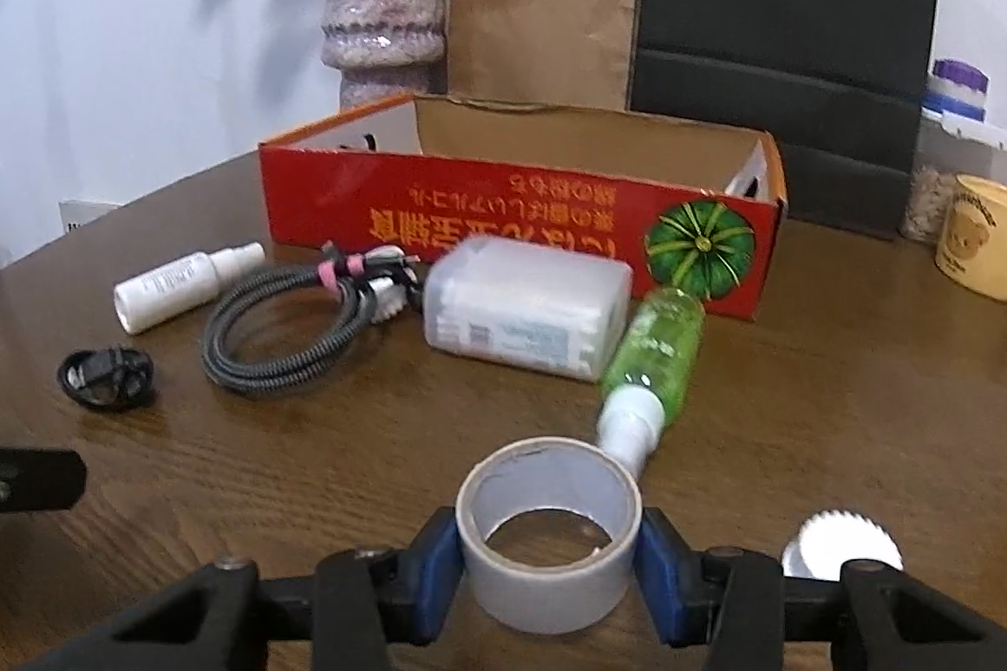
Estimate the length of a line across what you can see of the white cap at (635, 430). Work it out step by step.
True size ≈ 2.3 cm
Edges: (602, 410), (657, 443)
Size in pixels = √((657 - 602)² + (443 - 410)²) = 64 px
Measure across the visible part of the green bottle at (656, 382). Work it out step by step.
True size ≈ 3.2 cm
Edges: (612, 359), (684, 396)
Size in pixels = √((684 - 612)² + (396 - 359)²) = 81 px
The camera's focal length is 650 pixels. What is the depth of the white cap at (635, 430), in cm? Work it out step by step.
Distance = focal length · true size / size in pixels = 650 · 2.3 / 64 = 23.4 cm
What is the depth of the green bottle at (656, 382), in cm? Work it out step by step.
Distance = focal length · true size / size in pixels = 650 · 3.2 / 81 = 25.7 cm
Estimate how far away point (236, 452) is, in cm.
23.5
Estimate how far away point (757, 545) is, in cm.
21.2
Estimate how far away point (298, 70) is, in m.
0.750
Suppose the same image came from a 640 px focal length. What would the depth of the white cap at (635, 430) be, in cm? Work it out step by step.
Distance = focal length · true size / size in pixels = 640 · 2.3 / 64 = 23.0 cm
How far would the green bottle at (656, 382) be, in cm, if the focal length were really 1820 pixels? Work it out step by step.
Distance = focal length · true size / size in pixels = 1820 · 3.2 / 81 = 71.9 cm
